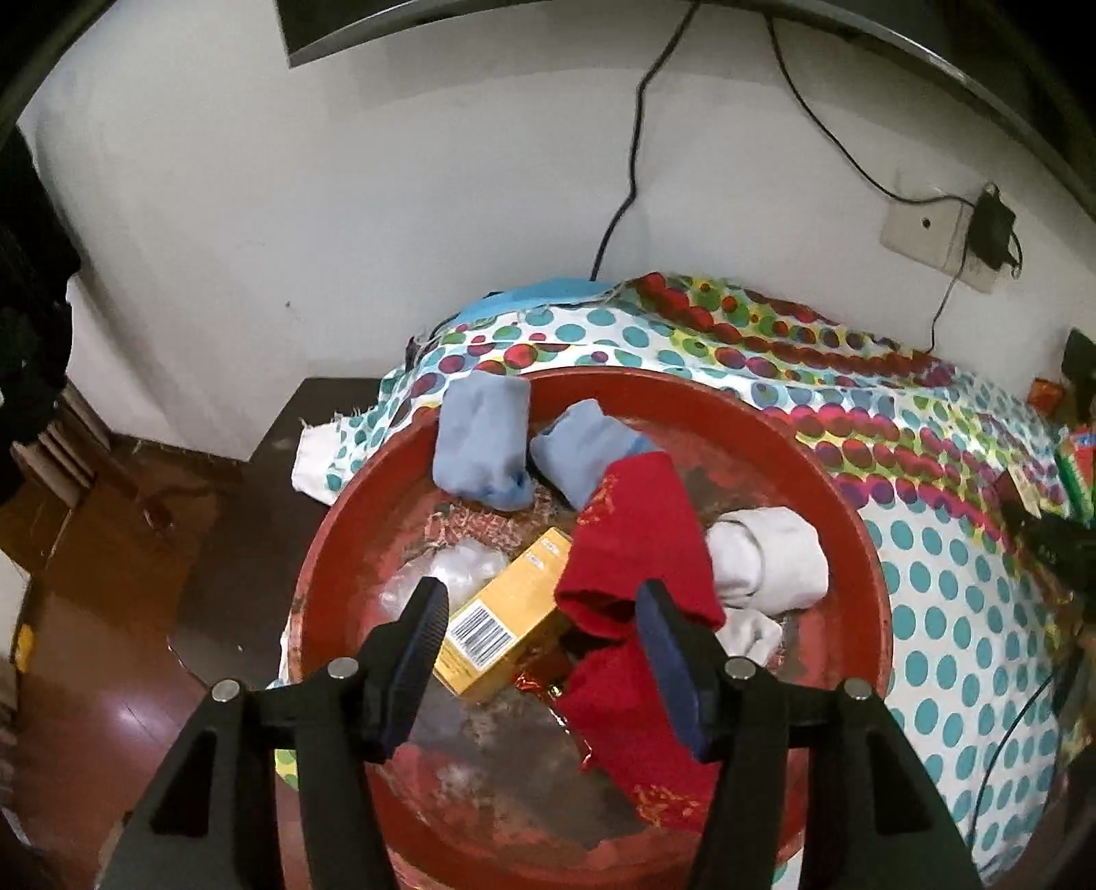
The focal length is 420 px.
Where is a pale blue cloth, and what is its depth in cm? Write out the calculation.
Location: (485, 409)
Edges: (480, 502), (498, 375)
Apparent size = √((498 - 480)² + (502 - 375)²) = 128 px
Real size ≈ 7.5 cm
Distance from the camera = focal length · real size / apparent size = 420 · 7.5 / 128 = 24.6 cm
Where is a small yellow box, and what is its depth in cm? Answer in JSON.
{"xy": [515, 613], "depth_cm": 17.4}
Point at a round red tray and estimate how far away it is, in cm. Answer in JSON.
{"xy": [492, 804], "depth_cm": 16.1}
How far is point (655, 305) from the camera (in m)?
0.359
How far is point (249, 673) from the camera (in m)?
0.339
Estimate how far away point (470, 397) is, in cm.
23.3
